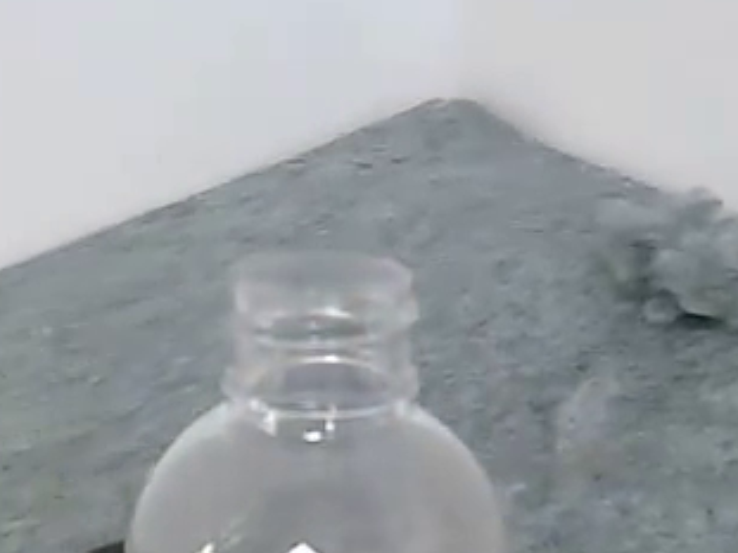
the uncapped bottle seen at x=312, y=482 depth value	0.119 meters
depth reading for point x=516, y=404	0.403 meters
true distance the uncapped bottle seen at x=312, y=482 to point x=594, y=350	0.325 meters
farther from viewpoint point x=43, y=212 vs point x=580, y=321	point x=43, y=212
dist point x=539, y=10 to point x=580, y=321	0.197 meters
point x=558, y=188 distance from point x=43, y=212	0.255 meters
